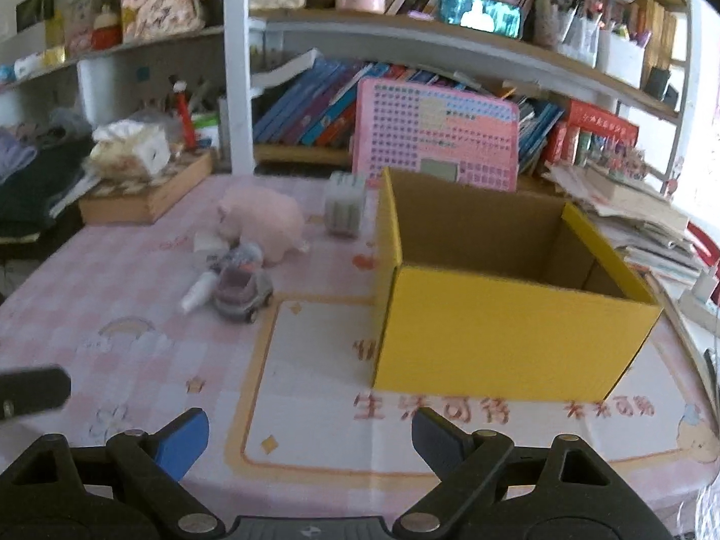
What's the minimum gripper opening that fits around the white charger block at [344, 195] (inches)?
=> roughly 2.0 inches
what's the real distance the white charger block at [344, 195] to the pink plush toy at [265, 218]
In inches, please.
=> roughly 4.3 inches
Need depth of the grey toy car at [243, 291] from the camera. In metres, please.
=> roughly 0.343 metres
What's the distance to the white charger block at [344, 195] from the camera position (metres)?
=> roughly 0.448 metres
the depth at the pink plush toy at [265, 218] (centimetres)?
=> roughly 40.9 centimetres
